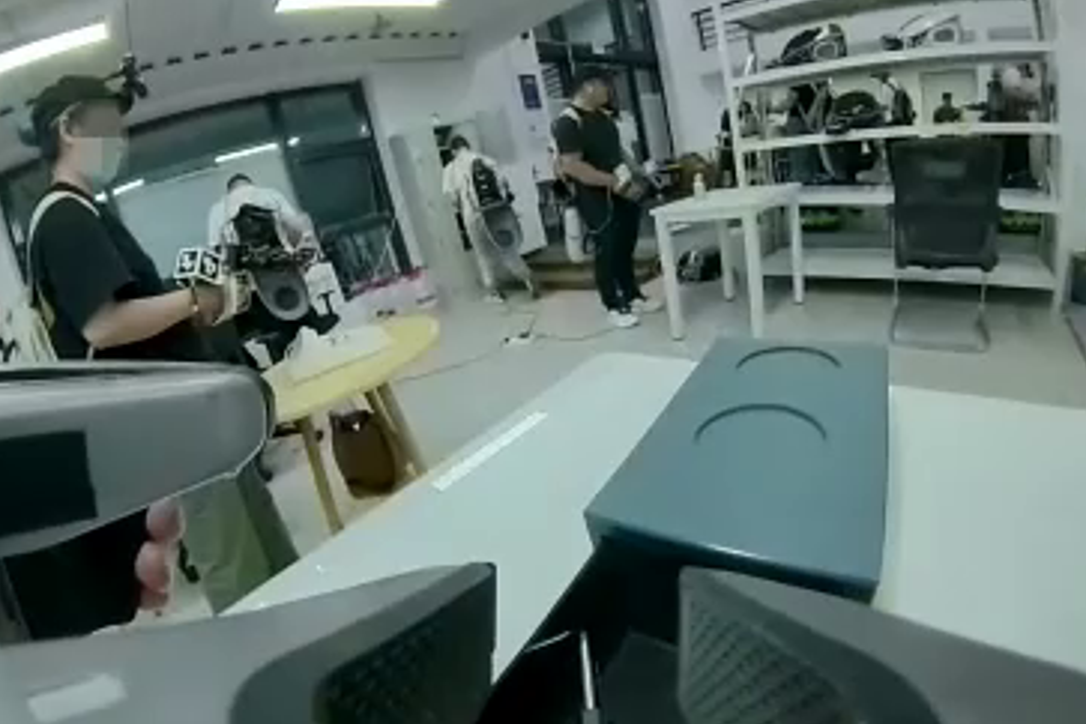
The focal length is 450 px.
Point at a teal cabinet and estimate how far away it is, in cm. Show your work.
Location: (752, 459)
Edge pixels: (614, 474), (887, 474)
Apparent span = 887 - 614 = 273 px
Actual span ≈ 15.3 cm
Distance from the camera = focal length · actual span / apparent span = 450 · 15.3 / 273 = 25.2 cm
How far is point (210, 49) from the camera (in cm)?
274.7
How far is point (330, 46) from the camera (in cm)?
371.9
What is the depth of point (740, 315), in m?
2.79
